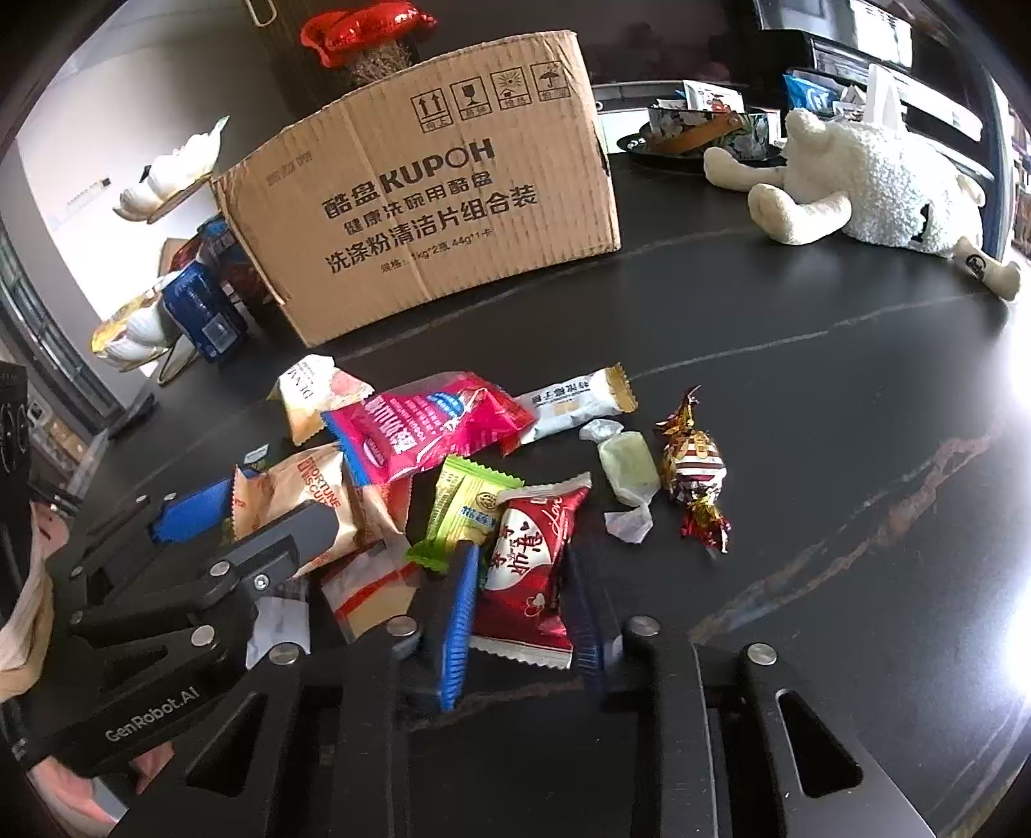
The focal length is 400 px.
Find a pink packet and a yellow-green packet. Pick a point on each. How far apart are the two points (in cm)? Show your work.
Pink packet: at (432, 432), depth ≈ 14.6 cm
Yellow-green packet: at (468, 510), depth ≈ 13.5 cm
Offset in the image plane ≈ 3.1 cm
Depth offset = 14.6 − 13.5 = 1.1 cm
Total distance = √(offset in the image plane² + depth offset²) = √(3.1² + 1.1²) = 3.3 cm
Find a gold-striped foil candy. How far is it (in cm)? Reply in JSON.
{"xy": [696, 468], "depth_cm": 11.9}
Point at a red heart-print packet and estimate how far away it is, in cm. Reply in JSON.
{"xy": [532, 574], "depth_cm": 10.9}
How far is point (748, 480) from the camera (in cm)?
12.8
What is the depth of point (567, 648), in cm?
10.4
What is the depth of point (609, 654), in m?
0.07
